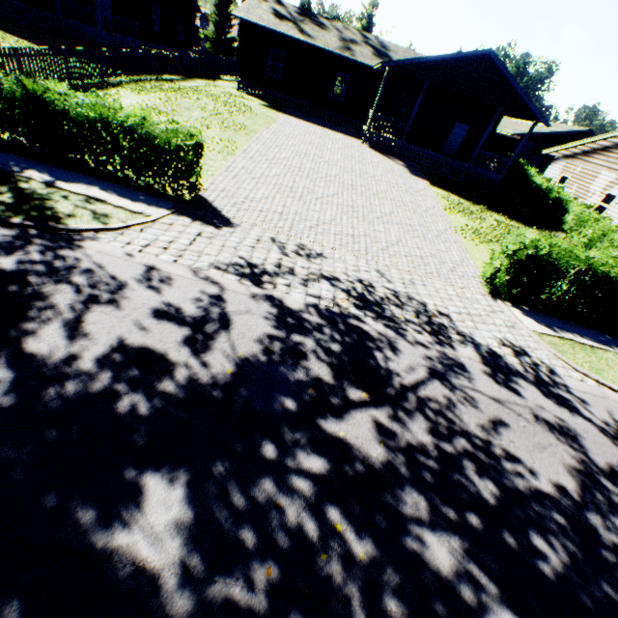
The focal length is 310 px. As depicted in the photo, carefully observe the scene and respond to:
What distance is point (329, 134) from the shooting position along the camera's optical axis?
808 inches

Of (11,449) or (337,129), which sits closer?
(11,449)

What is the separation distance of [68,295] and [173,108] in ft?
46.0

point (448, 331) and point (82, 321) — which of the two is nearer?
point (82, 321)

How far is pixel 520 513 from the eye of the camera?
4.24 meters

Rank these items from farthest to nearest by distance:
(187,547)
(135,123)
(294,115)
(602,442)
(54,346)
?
(294,115) → (135,123) → (602,442) → (54,346) → (187,547)

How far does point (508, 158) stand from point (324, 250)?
27618 mm

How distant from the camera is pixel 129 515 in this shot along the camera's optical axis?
120 inches

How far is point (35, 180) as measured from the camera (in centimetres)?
742

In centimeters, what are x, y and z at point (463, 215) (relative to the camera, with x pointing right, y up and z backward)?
(773, 468, -1551)

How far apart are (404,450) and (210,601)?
2920 millimetres

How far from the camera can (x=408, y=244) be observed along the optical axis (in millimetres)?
11164

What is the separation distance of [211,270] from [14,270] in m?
3.18

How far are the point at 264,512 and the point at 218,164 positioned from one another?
1221 centimetres

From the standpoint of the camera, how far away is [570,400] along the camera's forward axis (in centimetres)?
666

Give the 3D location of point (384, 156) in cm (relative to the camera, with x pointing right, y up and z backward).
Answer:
(496, 994, -2020)

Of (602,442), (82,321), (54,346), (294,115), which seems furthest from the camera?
(294,115)

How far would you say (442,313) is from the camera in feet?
26.3

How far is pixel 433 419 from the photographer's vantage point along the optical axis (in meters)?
5.12

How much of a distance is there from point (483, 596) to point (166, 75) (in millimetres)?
28947

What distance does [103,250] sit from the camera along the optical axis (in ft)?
20.2

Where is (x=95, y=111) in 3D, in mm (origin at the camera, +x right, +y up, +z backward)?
(-5397, 4983, -7797)

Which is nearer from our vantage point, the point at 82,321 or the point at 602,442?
the point at 82,321
